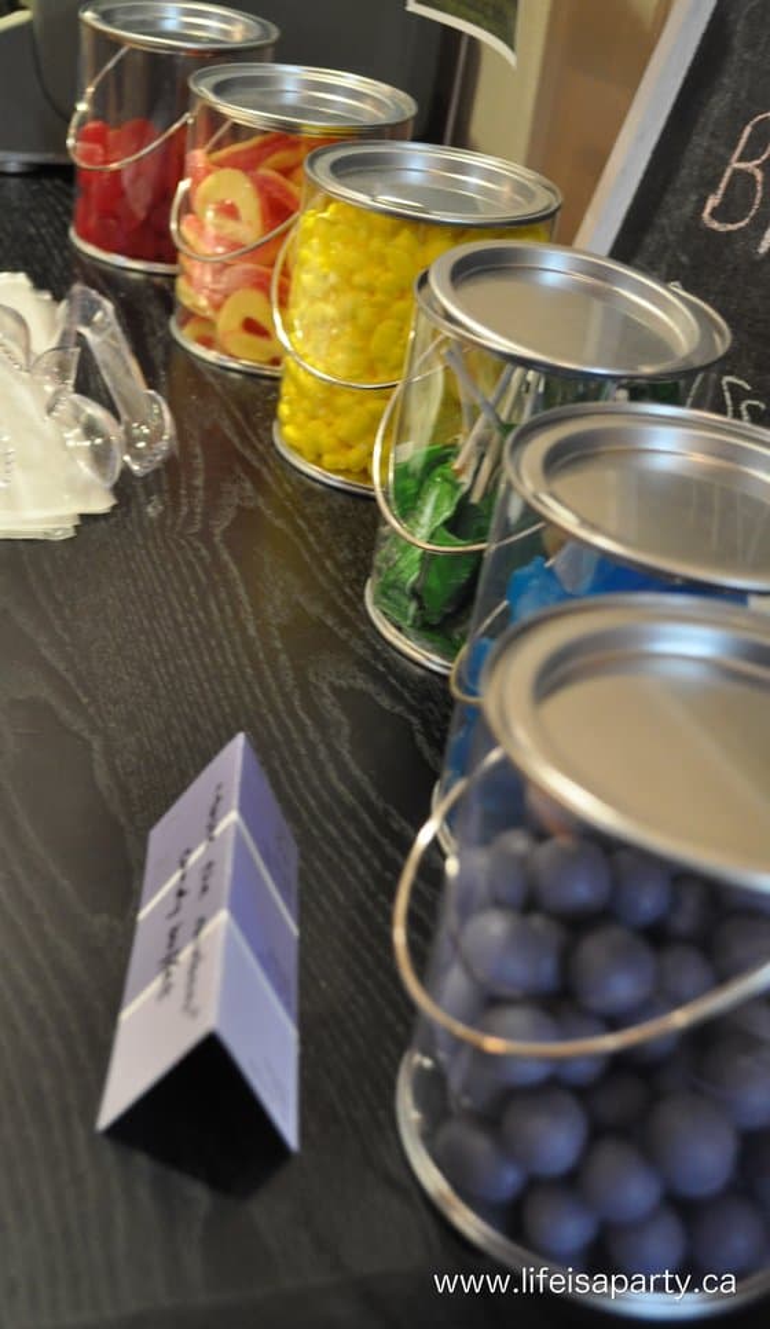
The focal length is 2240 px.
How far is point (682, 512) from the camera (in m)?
0.655
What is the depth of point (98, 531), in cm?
87.6
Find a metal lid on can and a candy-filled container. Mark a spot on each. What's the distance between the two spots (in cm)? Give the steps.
Metal lid on can: pixel (575, 311), depth ≈ 77.6 cm
Candy-filled container: pixel (495, 387), depth ≈ 74.4 cm
Gap in the image plane ≈ 4.2 cm
Depth gap = 77.6 − 74.4 = 3.2 cm
Straight-line distance = √(gap in the image plane² + depth gap²) = √(4.2² + 3.2²) = 5.3 cm
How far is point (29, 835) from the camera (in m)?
0.702
